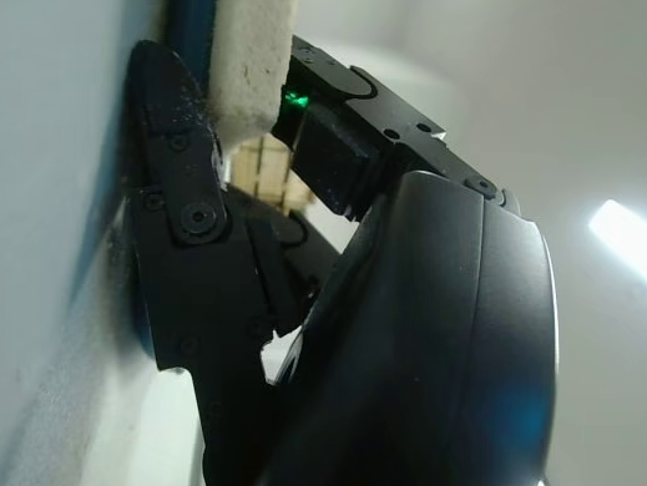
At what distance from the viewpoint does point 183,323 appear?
70 millimetres

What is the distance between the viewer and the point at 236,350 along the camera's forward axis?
7.1 cm

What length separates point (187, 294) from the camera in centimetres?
7.1

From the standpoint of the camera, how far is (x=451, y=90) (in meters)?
3.177
